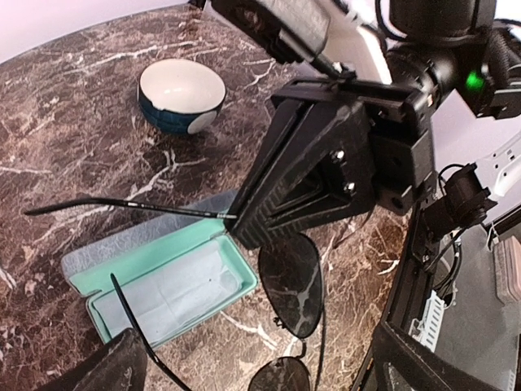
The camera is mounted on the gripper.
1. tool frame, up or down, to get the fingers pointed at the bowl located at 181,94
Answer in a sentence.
You'd move up.
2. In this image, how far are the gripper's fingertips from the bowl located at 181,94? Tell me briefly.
0.306 metres in a straight line.
